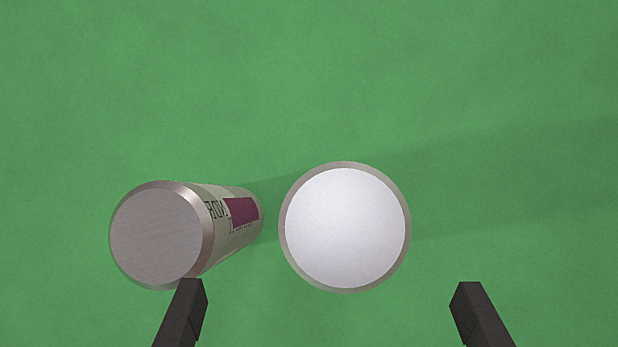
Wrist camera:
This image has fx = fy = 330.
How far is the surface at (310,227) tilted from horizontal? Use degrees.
0 degrees

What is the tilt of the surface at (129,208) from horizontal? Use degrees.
0 degrees

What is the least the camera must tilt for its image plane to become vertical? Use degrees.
85 degrees

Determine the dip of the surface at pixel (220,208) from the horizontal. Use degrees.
90 degrees

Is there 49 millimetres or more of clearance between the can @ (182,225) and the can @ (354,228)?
no

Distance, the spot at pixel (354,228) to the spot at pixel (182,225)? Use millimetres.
82 millimetres

